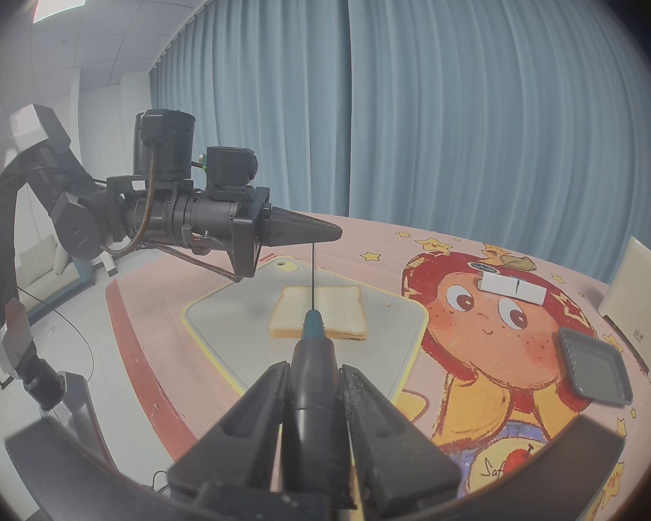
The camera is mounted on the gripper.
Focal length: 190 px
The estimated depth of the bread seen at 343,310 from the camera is 20.4 cm.
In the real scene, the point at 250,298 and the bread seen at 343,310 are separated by 12.3 cm, point to point.
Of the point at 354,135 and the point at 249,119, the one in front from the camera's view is the point at 354,135.
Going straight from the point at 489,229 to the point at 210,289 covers 110.1 cm.
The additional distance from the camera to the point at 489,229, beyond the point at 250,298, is 52.5 cm.
